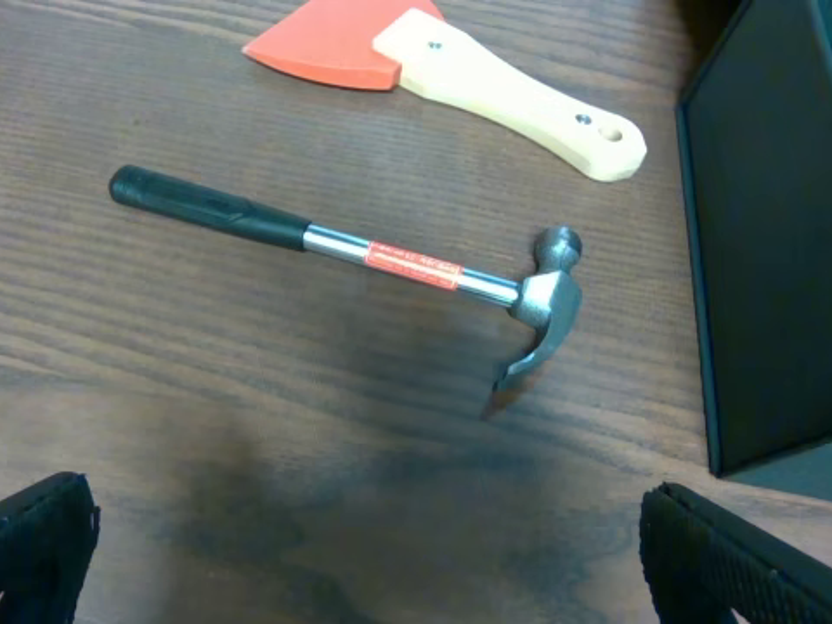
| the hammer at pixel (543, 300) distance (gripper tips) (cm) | 12.3 |
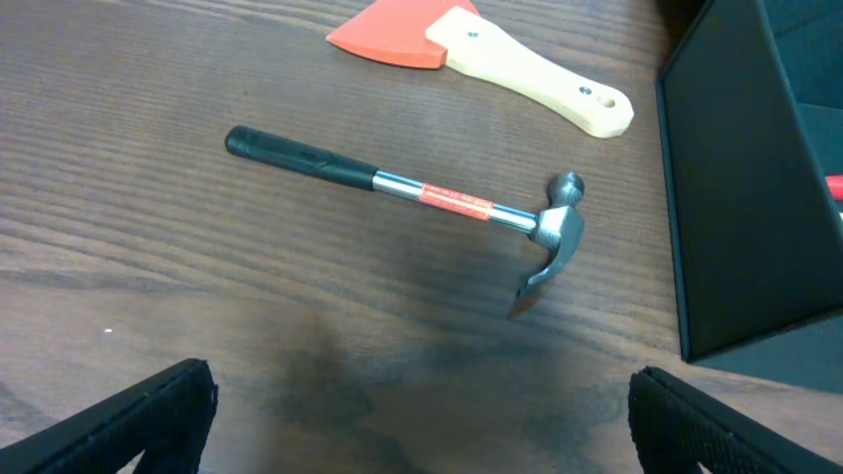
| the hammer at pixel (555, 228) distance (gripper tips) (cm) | 12.3 |
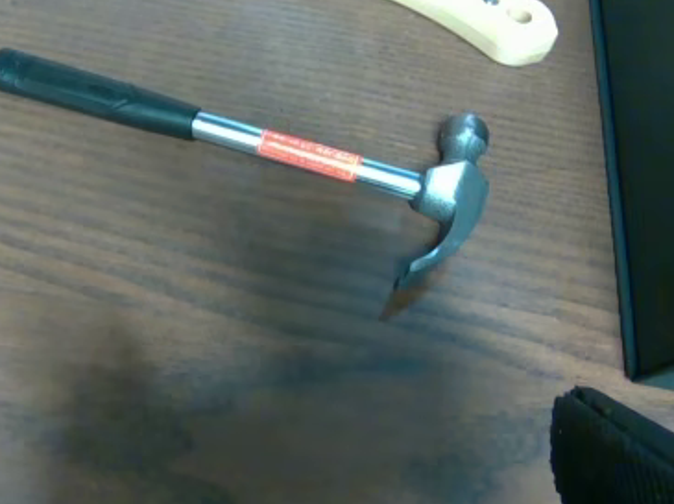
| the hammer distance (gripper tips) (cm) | 12.2 |
